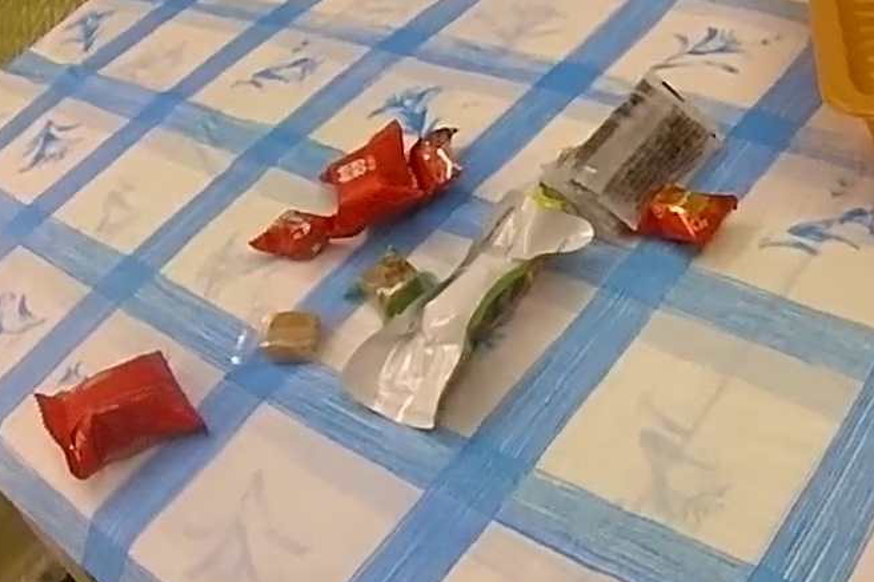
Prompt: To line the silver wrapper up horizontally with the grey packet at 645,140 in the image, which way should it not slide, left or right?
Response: left

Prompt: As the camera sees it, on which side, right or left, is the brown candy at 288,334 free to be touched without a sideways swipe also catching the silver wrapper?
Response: left

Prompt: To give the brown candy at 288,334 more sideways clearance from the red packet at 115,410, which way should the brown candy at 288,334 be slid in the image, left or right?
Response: right

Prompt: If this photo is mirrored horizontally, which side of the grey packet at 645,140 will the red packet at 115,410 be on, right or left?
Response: right

